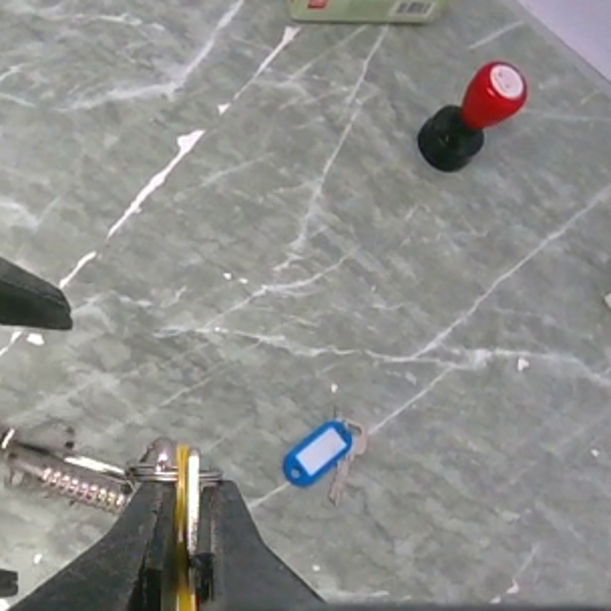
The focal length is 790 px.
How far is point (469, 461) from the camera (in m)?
0.49
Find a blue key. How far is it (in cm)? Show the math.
Pixel: (328, 443)
Opposite edges: (287, 480), (347, 429)
Size in the image = √((347 - 287)² + (480 - 429)²) = 79 px
True size ≈ 4.8 cm
Distance from the camera = focal length × true size / size in the image = 790 × 4.8 / 79 = 48.0 cm
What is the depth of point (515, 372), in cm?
52.1
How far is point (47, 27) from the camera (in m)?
0.49
